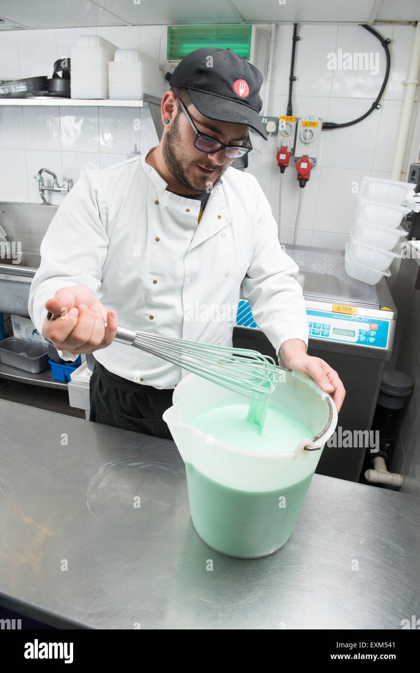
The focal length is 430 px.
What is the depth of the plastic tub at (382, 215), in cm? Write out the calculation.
Opposite edges: (357, 203), (409, 212)
Physical size ≈ 21.3 cm
Size in the image = √((409 − 357)² + (212 − 203)²) = 53 px
Distance = focal length × physical size ÷ size in the image = 430 × 21.3 ÷ 53 = 172.8 cm
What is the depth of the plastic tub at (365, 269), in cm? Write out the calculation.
Opposite edges: (346, 243), (389, 275)
Physical size ≈ 23.8 cm
Size in the image = √((389 − 346)² + (275 − 243)²) = 54 px
Distance = focal length × physical size ÷ size in the image = 430 × 23.8 ÷ 54 = 189.5 cm
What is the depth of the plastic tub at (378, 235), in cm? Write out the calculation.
Opposite edges: (353, 225), (405, 236)
Physical size ≈ 22.2 cm
Size in the image = √((405 − 353)² + (236 − 225)²) = 53 px
Distance = focal length × physical size ÷ size in the image = 430 × 22.2 ÷ 53 = 180.1 cm
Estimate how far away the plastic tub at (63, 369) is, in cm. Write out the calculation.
Opposite edges: (49, 363), (81, 363)
Physical size ≈ 20.0 cm
Size in the image = 81 − 49 = 32 px
Distance = focal length × physical size ÷ size in the image = 430 × 20.0 ÷ 32 = 268.8 cm
